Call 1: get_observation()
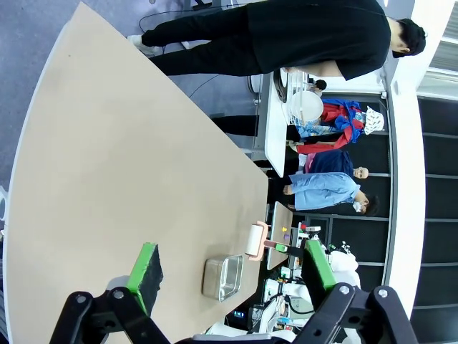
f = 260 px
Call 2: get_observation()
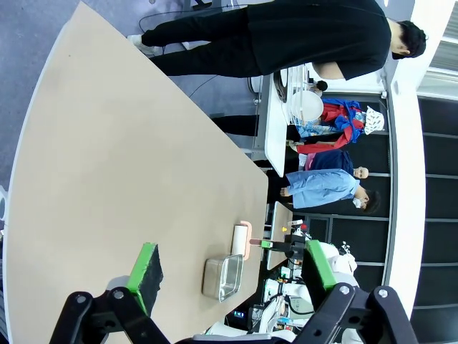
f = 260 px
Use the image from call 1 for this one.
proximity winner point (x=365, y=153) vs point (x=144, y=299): point (x=144, y=299)
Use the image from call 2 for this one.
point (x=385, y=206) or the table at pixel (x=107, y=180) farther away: point (x=385, y=206)
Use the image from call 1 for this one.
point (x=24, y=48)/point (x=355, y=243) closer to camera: point (x=24, y=48)
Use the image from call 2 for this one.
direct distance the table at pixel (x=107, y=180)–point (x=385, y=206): 180.2 in
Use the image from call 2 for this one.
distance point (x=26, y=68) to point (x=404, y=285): 201.6 in
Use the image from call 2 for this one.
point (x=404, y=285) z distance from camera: 132.3 in
